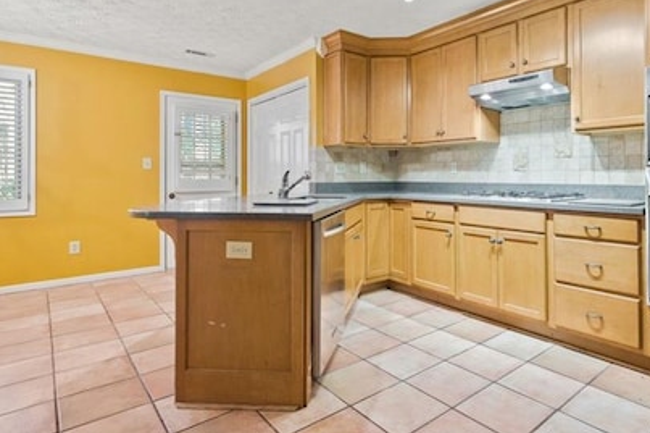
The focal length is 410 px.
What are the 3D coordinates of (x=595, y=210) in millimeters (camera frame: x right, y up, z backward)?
(1515, 26, -2064)

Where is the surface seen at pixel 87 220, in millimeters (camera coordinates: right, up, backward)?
(-2279, 6, -4614)

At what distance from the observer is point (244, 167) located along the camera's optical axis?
5.35 m

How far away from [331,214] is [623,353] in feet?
5.94

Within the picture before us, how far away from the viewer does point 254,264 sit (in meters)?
2.00

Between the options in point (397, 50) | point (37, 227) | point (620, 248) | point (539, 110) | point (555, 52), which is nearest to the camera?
point (620, 248)

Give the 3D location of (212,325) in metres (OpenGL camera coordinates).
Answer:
(-0.49, -0.48, -2.08)

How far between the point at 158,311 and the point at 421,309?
2.08 m

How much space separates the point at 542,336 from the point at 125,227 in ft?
13.6

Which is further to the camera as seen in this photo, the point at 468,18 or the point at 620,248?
the point at 468,18

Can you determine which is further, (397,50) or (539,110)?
(397,50)

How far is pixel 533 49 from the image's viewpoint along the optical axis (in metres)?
2.58

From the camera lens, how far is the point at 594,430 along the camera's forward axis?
5.37ft

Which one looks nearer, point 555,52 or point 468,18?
point 555,52

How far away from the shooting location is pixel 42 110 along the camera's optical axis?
4.32 m

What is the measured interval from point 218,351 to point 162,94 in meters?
3.60

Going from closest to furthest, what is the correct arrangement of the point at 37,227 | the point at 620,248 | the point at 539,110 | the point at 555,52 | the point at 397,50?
the point at 620,248, the point at 555,52, the point at 539,110, the point at 397,50, the point at 37,227

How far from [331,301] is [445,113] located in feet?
6.40

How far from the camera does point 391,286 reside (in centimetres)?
388

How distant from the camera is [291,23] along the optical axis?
3.48m

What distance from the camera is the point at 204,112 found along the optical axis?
16.6ft

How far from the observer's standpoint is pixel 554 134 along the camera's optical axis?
2.82 metres

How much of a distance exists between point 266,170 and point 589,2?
3672 mm
